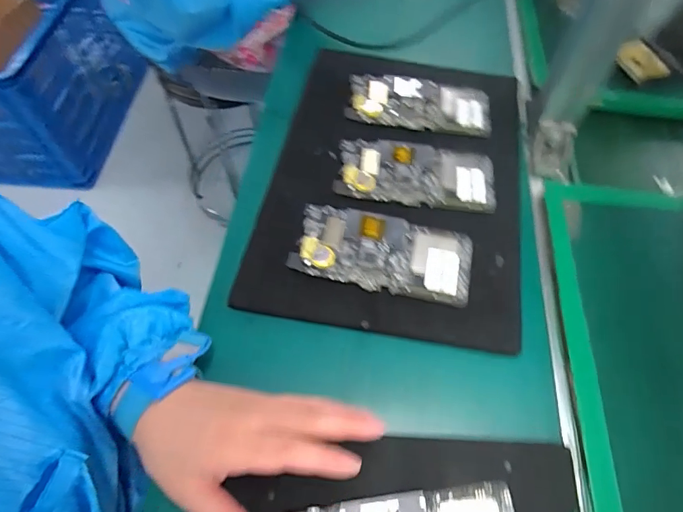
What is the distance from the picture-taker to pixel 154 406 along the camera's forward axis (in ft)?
0.98

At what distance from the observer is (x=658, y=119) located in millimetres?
487

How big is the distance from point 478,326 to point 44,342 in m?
0.31

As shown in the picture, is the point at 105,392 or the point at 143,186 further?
the point at 143,186

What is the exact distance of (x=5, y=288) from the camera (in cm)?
27.5

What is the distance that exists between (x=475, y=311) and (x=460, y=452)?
115 mm

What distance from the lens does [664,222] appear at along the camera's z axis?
1.329 feet

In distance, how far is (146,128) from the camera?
4.022 feet

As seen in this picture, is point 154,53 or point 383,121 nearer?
point 383,121

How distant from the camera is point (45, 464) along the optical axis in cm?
25.6

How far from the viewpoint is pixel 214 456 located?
10.58 inches

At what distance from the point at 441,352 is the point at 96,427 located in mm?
256

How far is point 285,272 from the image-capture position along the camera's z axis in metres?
0.39

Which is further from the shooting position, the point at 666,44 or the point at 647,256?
the point at 666,44

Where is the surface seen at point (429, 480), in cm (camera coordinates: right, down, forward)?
(6.2, 15.8, 30.5)

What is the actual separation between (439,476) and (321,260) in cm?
19.4

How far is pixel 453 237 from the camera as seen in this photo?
400mm

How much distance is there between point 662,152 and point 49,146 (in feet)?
4.25

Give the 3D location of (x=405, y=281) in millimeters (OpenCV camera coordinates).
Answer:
(57, 22, 382)

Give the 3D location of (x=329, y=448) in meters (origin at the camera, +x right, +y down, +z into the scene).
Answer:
(-0.006, 0.115, 0.264)

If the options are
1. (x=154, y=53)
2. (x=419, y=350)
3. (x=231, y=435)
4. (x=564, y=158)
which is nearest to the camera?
(x=231, y=435)

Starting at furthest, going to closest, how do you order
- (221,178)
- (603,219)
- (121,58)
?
(121,58)
(221,178)
(603,219)

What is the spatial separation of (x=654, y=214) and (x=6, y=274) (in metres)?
0.52
